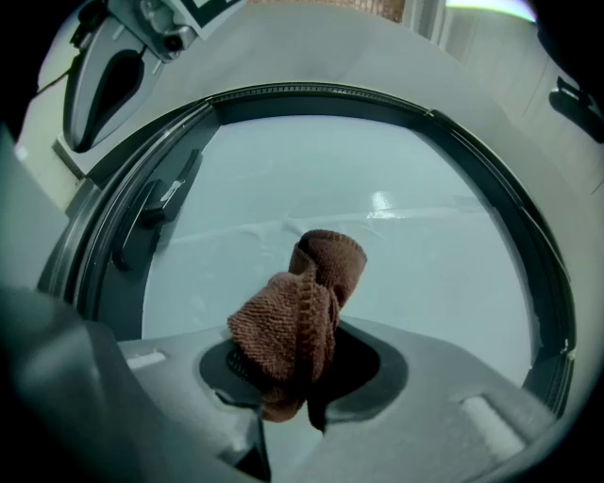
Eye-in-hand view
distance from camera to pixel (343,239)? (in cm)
The camera is 8.7 centimeters from pixel (343,239).

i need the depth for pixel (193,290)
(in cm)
The depth is 11.9 centimeters.

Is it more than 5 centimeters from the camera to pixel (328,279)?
yes

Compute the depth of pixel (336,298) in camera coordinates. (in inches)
Roughly 3.1 inches.

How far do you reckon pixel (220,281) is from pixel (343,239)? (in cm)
Close to 12.0 centimeters.

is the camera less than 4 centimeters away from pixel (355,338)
no

